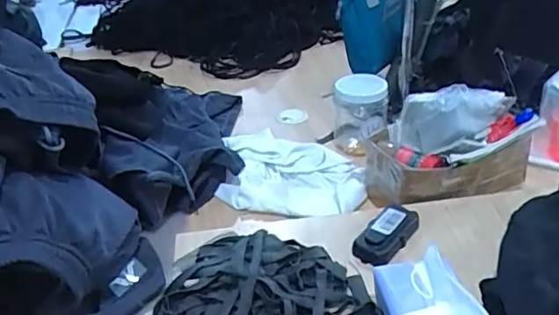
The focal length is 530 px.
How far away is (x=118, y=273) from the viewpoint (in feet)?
2.272

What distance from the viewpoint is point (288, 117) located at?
43.23 inches

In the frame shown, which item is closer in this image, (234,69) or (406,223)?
(406,223)

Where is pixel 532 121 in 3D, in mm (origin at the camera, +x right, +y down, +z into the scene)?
(356, -50, 740)

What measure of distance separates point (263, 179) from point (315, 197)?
9.6cm

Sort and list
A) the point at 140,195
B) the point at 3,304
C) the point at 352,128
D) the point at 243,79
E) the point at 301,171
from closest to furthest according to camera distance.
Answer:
the point at 3,304 → the point at 140,195 → the point at 301,171 → the point at 352,128 → the point at 243,79

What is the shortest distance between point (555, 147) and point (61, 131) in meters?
0.760

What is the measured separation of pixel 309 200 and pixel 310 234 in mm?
115

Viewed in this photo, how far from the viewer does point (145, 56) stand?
5.009 ft

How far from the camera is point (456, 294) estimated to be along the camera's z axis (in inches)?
19.99

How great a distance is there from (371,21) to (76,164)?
60.7cm

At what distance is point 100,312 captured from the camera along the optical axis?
0.653 metres

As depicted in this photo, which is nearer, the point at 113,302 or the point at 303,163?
the point at 113,302

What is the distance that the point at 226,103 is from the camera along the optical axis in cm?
113.5

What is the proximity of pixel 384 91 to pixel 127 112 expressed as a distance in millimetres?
434

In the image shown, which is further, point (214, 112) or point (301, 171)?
point (214, 112)

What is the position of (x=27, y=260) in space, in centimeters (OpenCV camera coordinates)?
(-26.2, 10.6, 54.6)

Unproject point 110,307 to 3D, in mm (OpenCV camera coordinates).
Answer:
(-213, 188, 660)

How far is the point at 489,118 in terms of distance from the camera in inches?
31.14

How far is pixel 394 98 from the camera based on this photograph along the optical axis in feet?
3.638

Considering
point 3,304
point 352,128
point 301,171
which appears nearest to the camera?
point 3,304

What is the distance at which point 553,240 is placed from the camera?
0.533m

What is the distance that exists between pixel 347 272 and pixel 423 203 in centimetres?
19.4
